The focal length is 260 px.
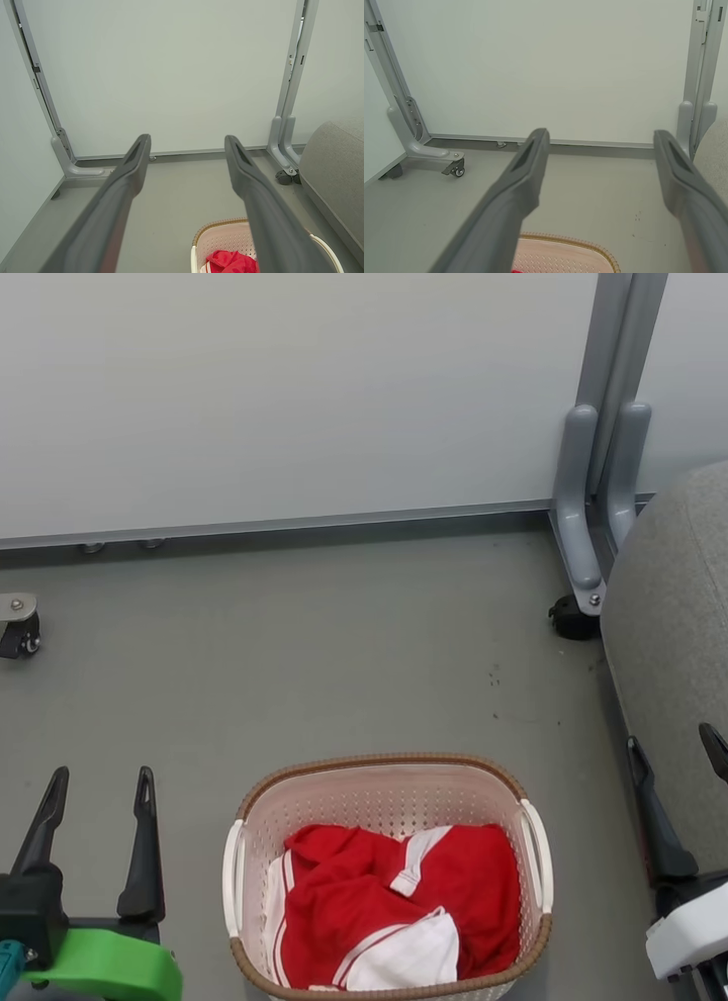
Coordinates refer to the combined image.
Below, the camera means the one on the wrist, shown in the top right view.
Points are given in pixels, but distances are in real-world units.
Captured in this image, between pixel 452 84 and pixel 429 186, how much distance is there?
351 millimetres

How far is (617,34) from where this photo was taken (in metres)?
0.683

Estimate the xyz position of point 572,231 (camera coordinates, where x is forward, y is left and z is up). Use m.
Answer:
(0.694, -0.070, -0.246)

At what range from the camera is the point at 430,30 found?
864 millimetres

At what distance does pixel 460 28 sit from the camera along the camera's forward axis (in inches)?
32.51

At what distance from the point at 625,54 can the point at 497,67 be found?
40.6 centimetres

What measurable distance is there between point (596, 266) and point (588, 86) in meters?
0.498

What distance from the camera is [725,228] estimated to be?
0.062 meters

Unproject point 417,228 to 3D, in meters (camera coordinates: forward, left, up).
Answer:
(0.812, 0.353, -0.255)

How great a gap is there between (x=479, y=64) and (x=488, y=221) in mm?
862

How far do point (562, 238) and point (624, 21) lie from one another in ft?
1.817

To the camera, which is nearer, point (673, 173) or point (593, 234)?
point (673, 173)

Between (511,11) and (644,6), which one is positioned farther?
(511,11)

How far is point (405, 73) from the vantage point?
98.7 centimetres

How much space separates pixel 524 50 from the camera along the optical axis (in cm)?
79.9

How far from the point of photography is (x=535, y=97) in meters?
0.873

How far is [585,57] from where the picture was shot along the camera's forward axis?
74.7cm

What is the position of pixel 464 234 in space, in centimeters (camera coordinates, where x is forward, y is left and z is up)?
(7.2, 2.0, -2.5)

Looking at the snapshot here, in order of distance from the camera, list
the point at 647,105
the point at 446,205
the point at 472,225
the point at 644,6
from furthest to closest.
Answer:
the point at 446,205 > the point at 647,105 > the point at 644,6 > the point at 472,225

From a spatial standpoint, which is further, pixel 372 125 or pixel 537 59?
pixel 372 125

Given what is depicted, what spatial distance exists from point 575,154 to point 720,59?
0.569 metres

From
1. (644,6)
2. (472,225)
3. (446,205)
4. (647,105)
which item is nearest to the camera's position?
(472,225)

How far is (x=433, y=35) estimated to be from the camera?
869mm
